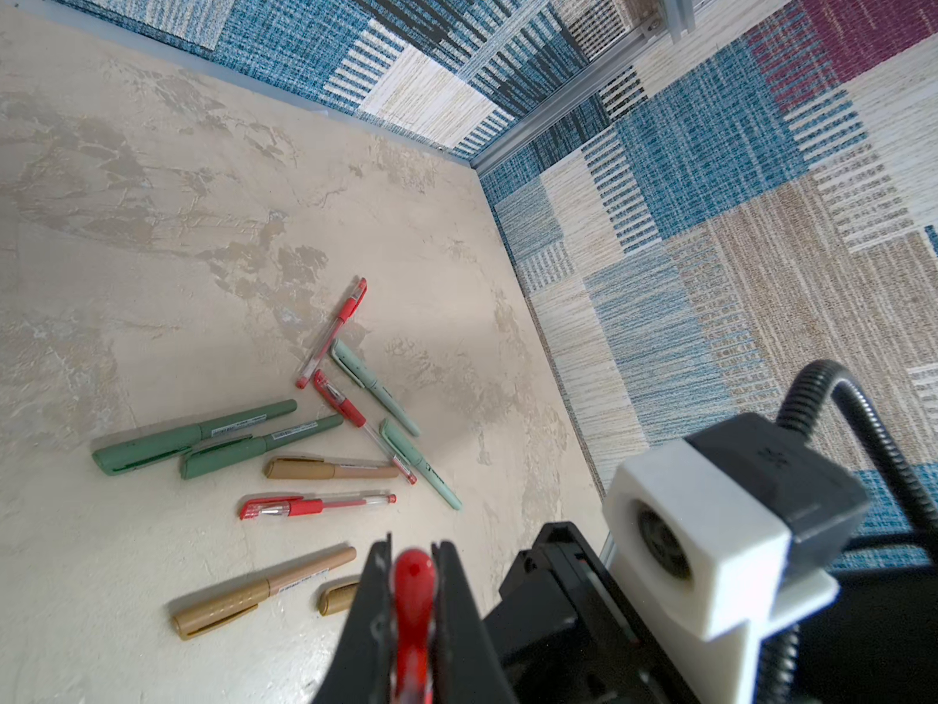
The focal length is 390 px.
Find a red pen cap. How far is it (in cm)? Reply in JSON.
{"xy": [334, 397], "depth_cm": 37.3}
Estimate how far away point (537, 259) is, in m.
0.825
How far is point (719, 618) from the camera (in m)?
0.090
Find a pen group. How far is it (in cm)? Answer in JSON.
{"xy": [213, 443], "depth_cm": 28.5}
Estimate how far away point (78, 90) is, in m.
0.299
